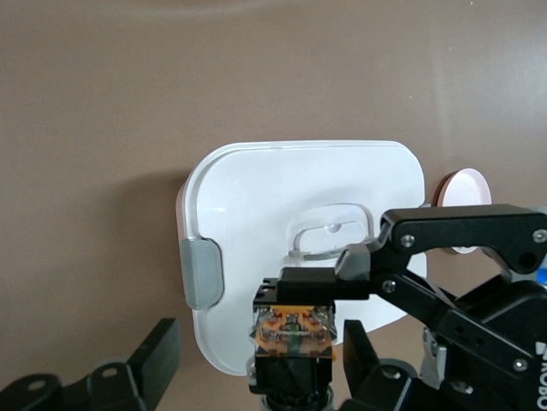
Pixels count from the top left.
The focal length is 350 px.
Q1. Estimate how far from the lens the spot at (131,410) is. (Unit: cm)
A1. 8.5 centimetres

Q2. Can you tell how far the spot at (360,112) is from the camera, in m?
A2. 0.609 metres

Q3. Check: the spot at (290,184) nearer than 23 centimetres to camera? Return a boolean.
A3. false

